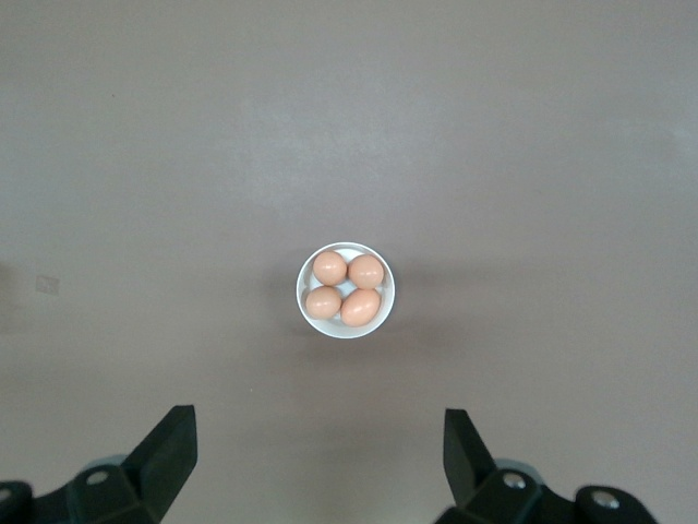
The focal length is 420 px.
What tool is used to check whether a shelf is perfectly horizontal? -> A spirit level.
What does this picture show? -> It shows a white bowl of brown eggs on a bare grey surface, with black gripper parts at the lower corners.
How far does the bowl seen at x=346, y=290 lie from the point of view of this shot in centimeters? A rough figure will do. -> Around 53 cm.
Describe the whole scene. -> A small white bowl holding four light brown eggs sits near the middle of a plain grey surface. Two black gripper parts reach in from the bottom left and bottom right corners. The rest of the surface is mostly empty, with soft shadows and a faint small square mark on the left.
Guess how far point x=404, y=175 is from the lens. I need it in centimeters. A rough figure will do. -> It's 54 cm away.
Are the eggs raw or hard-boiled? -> Can't tell from the photo.
